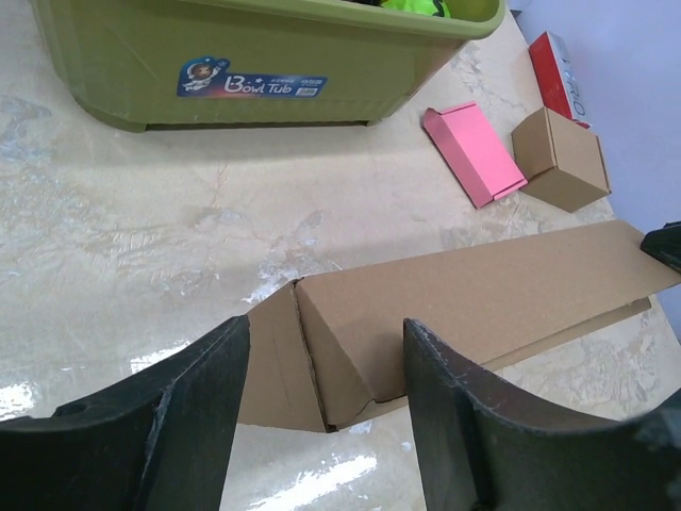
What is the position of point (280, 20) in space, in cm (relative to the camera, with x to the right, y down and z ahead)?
(-4.3, -15.3, 26.4)

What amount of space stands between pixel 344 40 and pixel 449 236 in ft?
0.82

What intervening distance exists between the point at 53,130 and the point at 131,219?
9.2 centimetres

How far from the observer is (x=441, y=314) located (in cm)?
17.1

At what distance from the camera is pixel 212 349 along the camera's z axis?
10.9cm

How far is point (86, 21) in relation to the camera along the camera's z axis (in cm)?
23.8

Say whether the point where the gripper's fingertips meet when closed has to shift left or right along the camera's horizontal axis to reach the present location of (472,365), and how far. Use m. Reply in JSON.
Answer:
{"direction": "right", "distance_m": 0.038}

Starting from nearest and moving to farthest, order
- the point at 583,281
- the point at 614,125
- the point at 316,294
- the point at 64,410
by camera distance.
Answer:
the point at 64,410 < the point at 316,294 < the point at 583,281 < the point at 614,125

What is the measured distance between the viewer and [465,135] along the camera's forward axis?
0.51 m

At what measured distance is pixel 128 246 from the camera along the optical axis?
1.035 feet

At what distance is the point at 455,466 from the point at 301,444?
0.890 feet

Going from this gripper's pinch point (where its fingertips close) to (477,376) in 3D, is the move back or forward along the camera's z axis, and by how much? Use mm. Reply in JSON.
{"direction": "back", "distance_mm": 56}

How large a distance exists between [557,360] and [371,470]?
0.906 feet

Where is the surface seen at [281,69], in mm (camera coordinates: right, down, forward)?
(-50, -144, 314)

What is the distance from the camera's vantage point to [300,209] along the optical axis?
39.7 centimetres

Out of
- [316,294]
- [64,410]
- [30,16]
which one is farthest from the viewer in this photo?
[30,16]

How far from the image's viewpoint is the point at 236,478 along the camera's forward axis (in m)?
0.29

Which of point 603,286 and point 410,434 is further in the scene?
point 410,434

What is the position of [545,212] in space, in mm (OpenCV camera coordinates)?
(278, -65, 580)

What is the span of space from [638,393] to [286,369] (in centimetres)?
55.8

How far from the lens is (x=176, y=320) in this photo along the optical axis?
31.2cm

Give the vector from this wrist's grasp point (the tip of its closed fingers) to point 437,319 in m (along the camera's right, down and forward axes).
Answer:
(0.045, 0.000, 0.020)

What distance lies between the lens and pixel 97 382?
276 millimetres

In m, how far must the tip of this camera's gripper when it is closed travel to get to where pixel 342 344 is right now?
0.009

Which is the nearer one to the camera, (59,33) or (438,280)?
(438,280)

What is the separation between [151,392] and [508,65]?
75.4 cm
